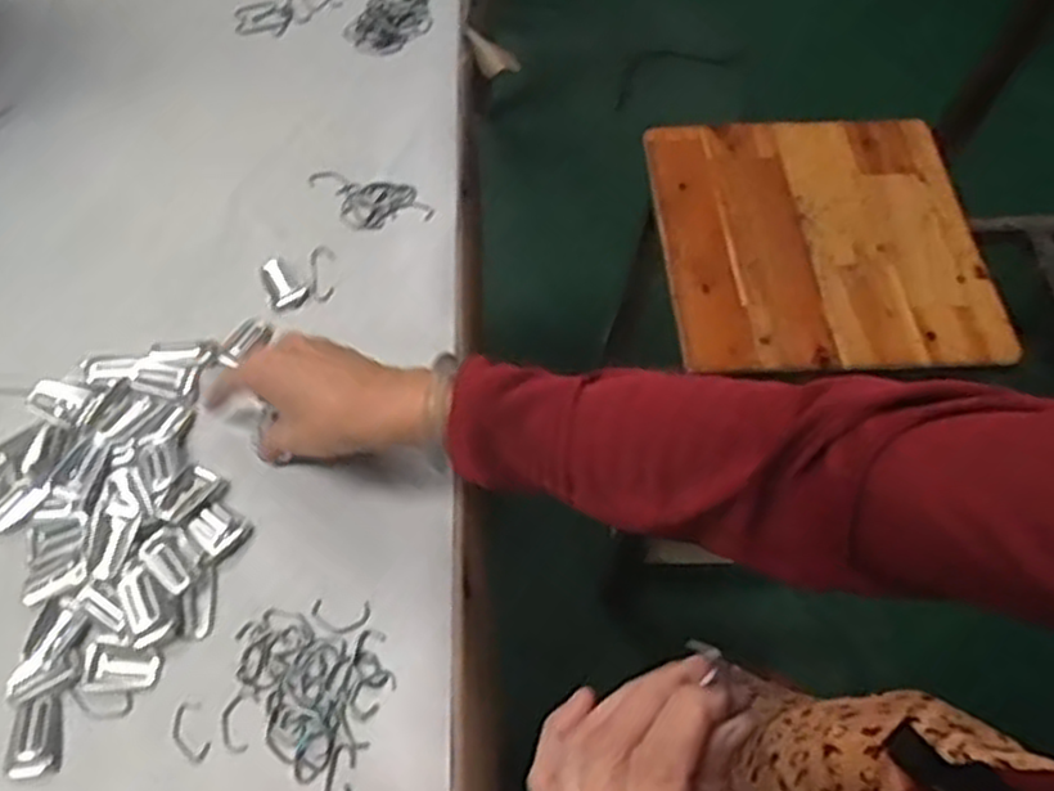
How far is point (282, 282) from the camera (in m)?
0.64
